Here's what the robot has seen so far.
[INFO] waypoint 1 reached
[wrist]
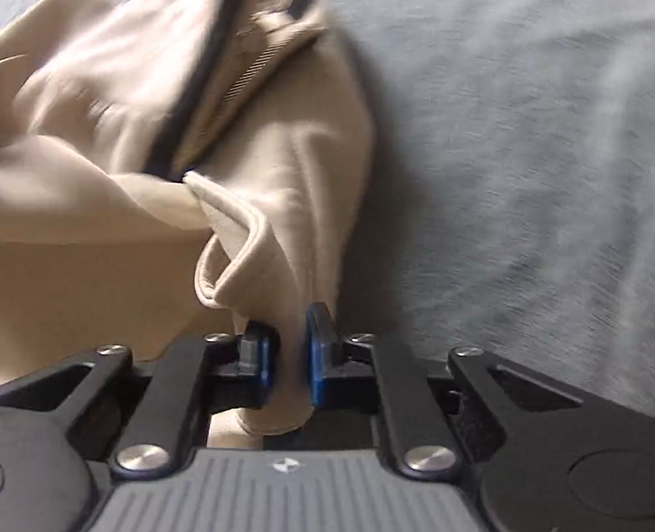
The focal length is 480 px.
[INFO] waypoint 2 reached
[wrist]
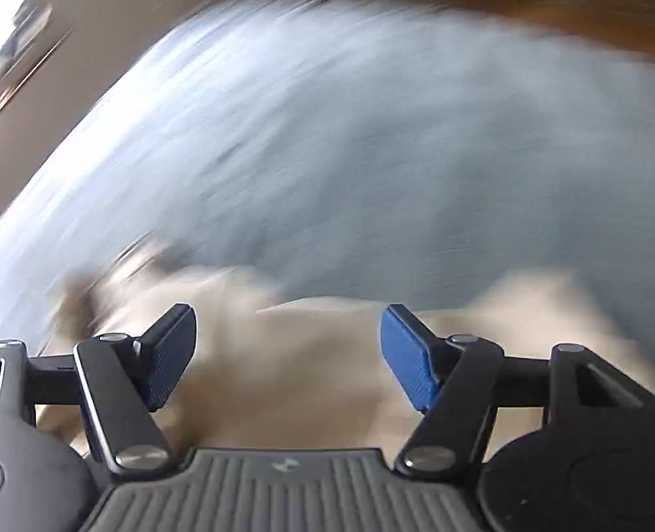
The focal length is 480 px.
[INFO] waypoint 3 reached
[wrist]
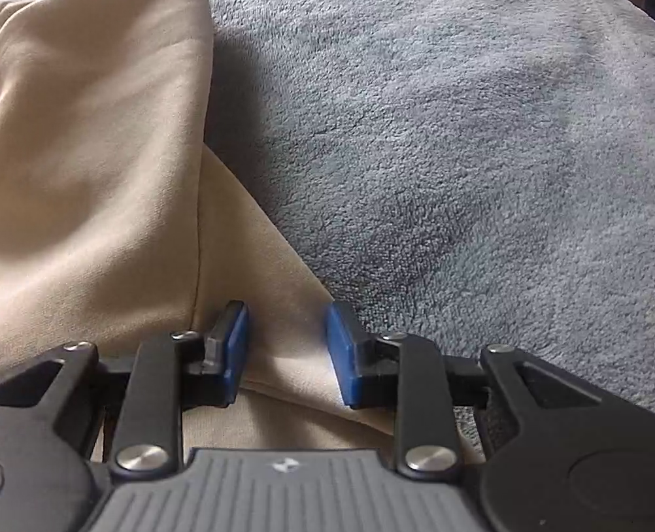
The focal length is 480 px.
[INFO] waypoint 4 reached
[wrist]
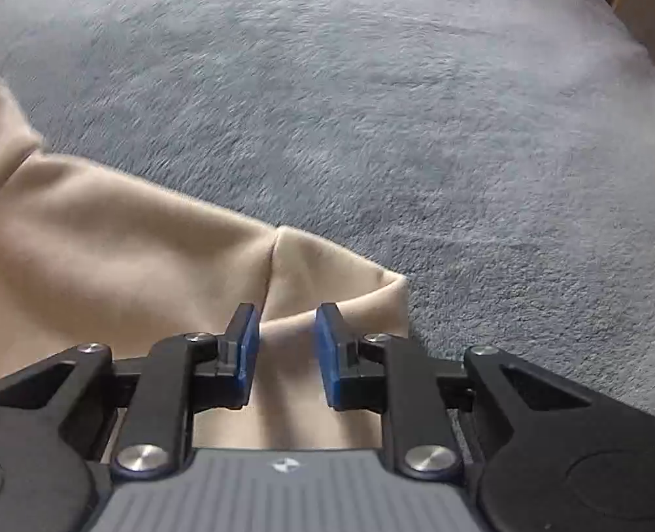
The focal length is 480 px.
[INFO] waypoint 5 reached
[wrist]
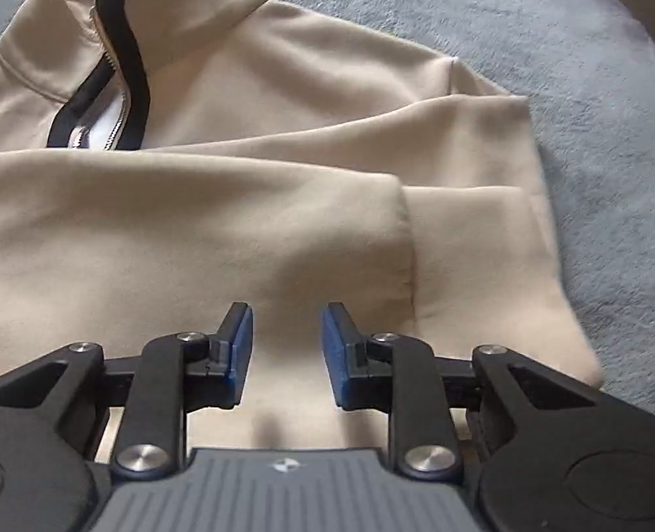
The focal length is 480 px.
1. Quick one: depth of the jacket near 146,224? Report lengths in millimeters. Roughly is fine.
199 millimetres
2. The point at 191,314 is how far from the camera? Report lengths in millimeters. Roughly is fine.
183 millimetres
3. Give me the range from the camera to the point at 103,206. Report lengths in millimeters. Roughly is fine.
199 millimetres
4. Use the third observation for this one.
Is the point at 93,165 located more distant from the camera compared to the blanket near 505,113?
no
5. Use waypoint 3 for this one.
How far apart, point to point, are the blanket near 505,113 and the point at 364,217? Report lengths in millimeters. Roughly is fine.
87 millimetres
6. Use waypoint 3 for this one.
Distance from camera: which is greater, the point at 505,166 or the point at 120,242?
the point at 505,166
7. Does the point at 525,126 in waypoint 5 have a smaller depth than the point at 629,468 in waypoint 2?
no
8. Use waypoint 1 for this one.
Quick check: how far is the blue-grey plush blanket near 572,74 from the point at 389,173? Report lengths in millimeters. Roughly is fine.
144 millimetres
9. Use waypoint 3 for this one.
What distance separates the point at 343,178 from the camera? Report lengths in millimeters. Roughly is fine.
188 millimetres
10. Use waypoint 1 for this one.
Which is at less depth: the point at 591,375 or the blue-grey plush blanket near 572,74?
the point at 591,375
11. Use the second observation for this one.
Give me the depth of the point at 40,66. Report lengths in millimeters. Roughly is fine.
1428 millimetres
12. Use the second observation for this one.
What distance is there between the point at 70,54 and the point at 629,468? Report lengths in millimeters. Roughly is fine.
1872 millimetres
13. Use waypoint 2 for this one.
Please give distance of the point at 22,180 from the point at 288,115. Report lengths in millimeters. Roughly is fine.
1549 millimetres
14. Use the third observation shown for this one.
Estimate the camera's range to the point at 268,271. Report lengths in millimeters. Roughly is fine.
145 millimetres
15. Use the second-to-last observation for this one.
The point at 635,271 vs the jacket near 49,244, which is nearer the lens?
the jacket near 49,244
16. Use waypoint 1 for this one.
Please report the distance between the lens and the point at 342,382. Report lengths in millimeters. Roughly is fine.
94 millimetres
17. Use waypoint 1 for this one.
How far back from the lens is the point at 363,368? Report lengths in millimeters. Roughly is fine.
97 millimetres
